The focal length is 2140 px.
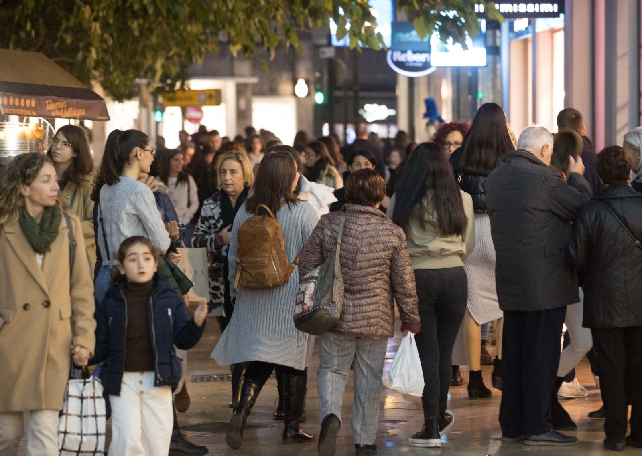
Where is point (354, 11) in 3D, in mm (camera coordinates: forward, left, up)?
(20375, -319, 2064)

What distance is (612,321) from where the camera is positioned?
530 inches

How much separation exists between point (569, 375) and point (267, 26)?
10.5 m

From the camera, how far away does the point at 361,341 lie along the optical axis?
1335 centimetres

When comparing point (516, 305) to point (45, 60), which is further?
point (45, 60)

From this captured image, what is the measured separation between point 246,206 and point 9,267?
375 cm

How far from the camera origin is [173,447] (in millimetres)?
13633

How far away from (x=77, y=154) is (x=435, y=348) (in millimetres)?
3069

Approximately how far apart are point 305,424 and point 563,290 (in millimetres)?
2739

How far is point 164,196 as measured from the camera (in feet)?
48.8

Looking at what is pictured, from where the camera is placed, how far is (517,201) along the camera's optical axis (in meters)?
13.7

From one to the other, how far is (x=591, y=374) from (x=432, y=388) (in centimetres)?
544

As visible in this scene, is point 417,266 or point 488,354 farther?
point 488,354

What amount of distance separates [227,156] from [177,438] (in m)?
3.19

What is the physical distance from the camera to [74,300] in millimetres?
11492

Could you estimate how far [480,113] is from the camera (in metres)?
16.5

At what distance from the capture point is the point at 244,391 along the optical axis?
14102mm

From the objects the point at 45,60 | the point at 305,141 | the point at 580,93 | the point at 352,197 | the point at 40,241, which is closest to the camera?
the point at 40,241

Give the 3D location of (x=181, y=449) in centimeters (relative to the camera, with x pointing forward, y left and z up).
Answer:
(1363, 89, -141)

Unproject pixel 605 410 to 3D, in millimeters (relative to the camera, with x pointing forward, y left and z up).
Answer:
(13773, -1835, -1178)

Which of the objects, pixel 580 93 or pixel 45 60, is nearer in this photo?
pixel 45 60

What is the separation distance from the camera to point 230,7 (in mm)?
26437

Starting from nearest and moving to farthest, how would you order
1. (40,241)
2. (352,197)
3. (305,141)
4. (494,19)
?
(40,241)
(352,197)
(494,19)
(305,141)
